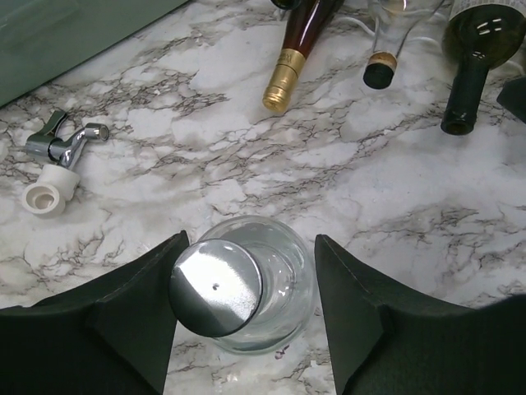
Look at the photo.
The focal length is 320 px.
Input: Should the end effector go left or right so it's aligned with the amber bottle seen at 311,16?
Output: right
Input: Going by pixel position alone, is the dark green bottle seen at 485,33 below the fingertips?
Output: no
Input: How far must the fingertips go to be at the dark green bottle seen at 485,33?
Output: approximately 13.3in
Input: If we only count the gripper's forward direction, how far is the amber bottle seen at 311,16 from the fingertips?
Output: approximately 11.6in
